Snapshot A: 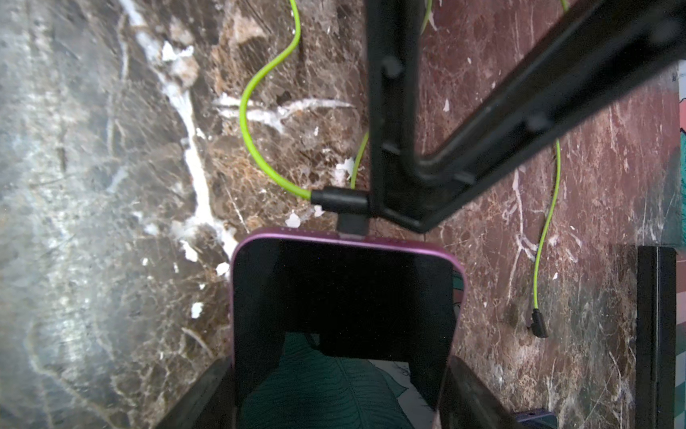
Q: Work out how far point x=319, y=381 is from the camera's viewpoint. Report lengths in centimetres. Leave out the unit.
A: 9.0
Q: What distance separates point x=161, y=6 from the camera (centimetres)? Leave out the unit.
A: 11.2
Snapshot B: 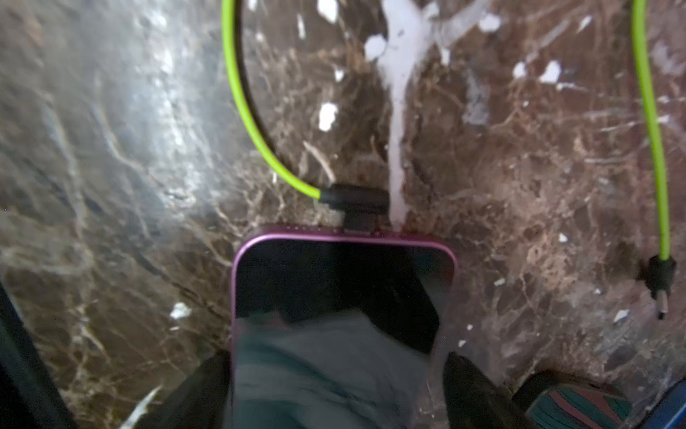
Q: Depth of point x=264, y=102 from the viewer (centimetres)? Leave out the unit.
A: 6.9
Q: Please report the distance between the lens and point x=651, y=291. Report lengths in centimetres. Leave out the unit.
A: 11.8
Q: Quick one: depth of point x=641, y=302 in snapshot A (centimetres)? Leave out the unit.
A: 32.7
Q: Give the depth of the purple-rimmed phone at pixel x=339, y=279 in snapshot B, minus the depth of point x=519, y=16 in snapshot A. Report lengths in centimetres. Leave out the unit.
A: -14.3
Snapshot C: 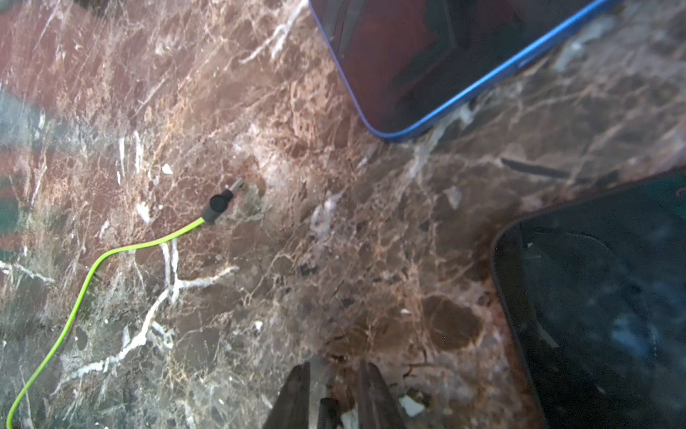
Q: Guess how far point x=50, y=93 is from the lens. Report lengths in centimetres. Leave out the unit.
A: 21.1
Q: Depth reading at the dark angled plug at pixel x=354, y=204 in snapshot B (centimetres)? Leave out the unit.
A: 7.9
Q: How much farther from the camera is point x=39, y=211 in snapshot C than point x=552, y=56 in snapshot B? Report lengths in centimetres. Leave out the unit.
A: 14.3
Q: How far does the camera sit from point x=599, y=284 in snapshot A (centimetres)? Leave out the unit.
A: 29.0
